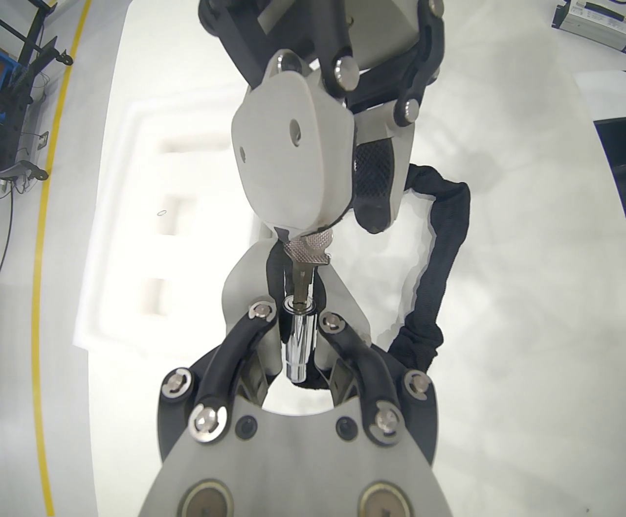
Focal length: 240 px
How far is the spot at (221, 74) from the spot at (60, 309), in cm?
163.8
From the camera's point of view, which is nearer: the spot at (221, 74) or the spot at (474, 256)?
spot at (474, 256)
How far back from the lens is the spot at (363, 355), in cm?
7.5
